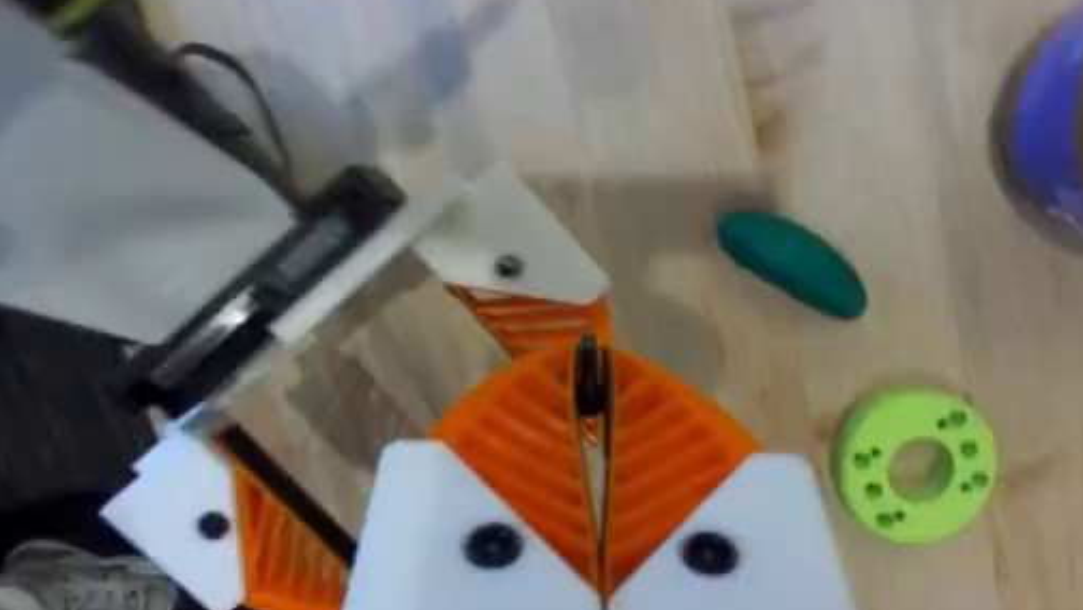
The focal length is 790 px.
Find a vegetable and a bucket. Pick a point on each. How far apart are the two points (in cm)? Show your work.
Vegetable: at (789, 263), depth ~ 40.2 cm
Bucket: at (1064, 123), depth ~ 35.0 cm
Difference across the image ~ 12.3 cm
Depth difference = 40.2 - 35.0 = 5.2 cm
Distance = sqrt(difference across the image**2 + depth difference**2) = sqrt(12.3**2 + 5.2**2) = 13.4 cm
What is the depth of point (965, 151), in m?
0.425
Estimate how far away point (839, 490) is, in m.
0.446
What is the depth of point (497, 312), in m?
0.261
